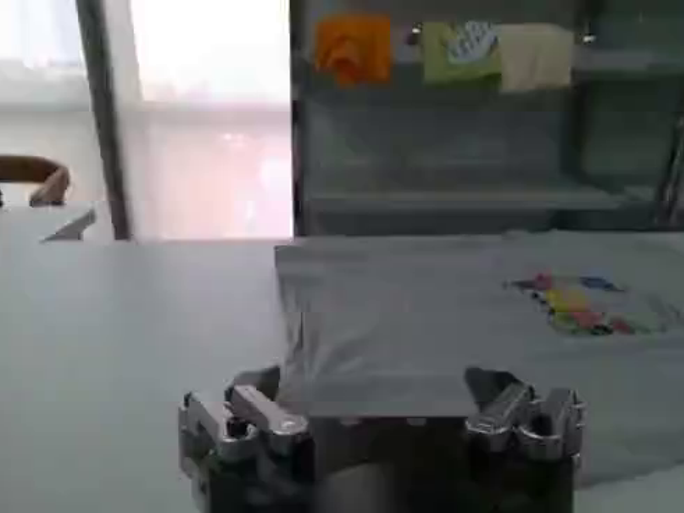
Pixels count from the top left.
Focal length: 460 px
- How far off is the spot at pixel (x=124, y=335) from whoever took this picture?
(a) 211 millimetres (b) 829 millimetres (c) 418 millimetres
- c
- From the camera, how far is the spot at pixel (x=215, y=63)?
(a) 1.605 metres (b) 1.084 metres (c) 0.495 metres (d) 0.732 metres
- a
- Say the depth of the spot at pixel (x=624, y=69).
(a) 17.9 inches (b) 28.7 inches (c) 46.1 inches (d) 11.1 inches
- c
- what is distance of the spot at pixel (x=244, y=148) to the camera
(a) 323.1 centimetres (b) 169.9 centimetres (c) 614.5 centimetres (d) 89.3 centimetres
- b
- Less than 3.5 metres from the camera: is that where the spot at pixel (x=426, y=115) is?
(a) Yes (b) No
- a
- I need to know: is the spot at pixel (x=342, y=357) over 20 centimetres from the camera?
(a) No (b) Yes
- b
